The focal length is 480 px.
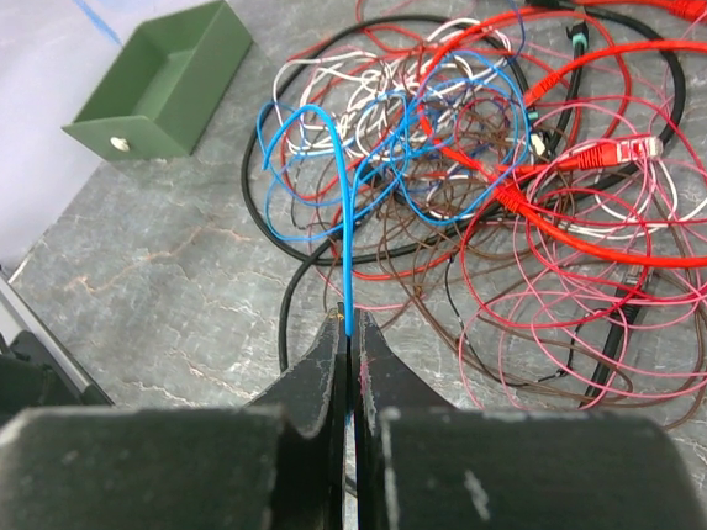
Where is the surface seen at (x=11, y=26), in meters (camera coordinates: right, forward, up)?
(-0.433, 0.602, 0.303)

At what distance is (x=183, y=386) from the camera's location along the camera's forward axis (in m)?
0.394

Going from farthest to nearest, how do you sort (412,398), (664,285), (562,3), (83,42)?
(83,42), (562,3), (664,285), (412,398)

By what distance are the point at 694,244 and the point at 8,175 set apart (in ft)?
2.535

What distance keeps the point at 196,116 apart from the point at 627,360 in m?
0.492

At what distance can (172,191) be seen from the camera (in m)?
0.537

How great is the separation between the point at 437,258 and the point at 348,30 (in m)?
0.313

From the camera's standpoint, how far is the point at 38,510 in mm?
31

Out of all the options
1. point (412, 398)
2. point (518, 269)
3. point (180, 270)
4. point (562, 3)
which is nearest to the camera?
point (412, 398)

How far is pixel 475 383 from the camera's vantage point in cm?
28.6

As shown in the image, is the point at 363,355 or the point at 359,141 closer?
the point at 363,355

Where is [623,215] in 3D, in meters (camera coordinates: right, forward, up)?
(0.164, 0.288, 0.030)

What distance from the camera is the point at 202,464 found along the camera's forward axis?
32mm

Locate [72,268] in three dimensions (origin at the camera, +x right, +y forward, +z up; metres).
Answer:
(-0.327, 0.560, -0.004)

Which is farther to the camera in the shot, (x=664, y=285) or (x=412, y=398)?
(x=664, y=285)

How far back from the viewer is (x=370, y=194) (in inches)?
15.36

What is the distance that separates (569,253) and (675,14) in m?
0.206

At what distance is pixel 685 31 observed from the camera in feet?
1.082

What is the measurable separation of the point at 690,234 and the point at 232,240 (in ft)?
1.160

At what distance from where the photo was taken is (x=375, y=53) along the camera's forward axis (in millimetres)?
481

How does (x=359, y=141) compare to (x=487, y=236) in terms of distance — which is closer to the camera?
(x=487, y=236)

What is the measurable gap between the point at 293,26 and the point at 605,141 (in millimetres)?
448

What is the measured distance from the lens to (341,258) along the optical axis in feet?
1.205
